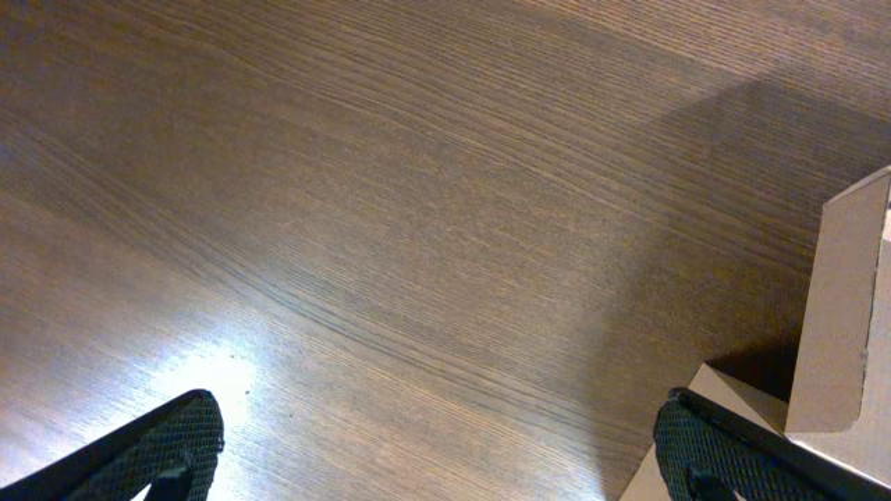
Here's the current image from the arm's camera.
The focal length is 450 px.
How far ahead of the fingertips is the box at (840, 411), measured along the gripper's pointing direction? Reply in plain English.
Roughly 6.8 centimeters ahead of the tips.

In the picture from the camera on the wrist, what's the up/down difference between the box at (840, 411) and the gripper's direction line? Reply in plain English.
7.0 centimeters down.

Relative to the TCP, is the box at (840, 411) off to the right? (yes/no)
Yes

